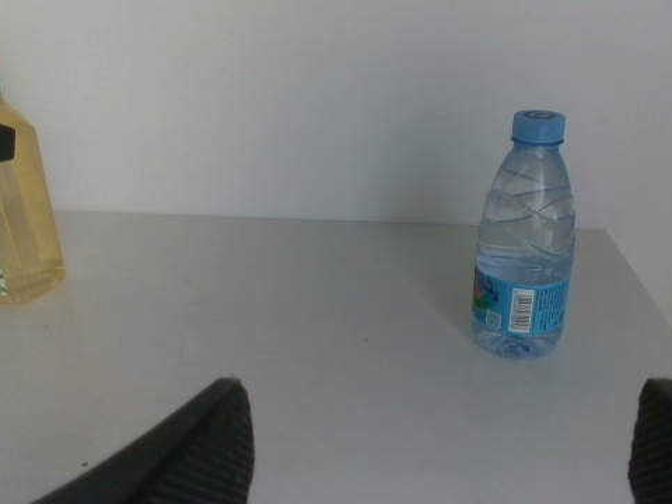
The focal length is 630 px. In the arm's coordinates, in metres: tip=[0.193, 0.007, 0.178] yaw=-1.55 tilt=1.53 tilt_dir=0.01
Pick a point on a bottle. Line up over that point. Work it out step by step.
Bottle: pixel (527, 228)
Where the gripper would land: below the image
Gap right in the image ~ 0.070 m
Gap up in the image ~ 0.282 m
Image right, in the arm's axes = (cos(yaw), sin(yaw)) = (cos(-1.55), sin(-1.55)) = (0.021, -1.000)
Image up, in the arm's axes = (-sin(yaw), cos(yaw)) = (1.000, 0.021)
Move = gap right * image right + gap up * image up = 0.070 * (0.021, -1.000) + 0.282 * (1.000, 0.021) = (0.283, -0.064) m
Target = tip + move = (0.193, 0.007) + (0.283, -0.064) = (0.476, -0.057) m
Distance to move = sqrt(0.283**2 + (-0.064)**2) = 0.290 m
Lined up before the move (within 0.02 m)? 0.290 >= 0.02, so no
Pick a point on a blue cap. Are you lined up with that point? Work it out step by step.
Blue cap: pixel (539, 125)
Where the gripper would land: below the image
Gap right in the image ~ 0.070 m
Gap up in the image ~ 0.285 m
Image right, in the arm's axes = (cos(yaw), sin(yaw)) = (cos(-1.55), sin(-1.55)) = (0.021, -1.000)
Image up, in the arm's axes = (-sin(yaw), cos(yaw)) = (1.000, 0.021)
Move = gap right * image right + gap up * image up = 0.070 * (0.021, -1.000) + 0.285 * (1.000, 0.021) = (0.286, -0.064) m
Target = tip + move = (0.193, 0.007) + (0.286, -0.064) = (0.479, -0.057) m
Distance to move = sqrt(0.286**2 + (-0.064)**2) = 0.293 m
Lined up (within 0.02 m)? 0.293 >= 0.02, so no
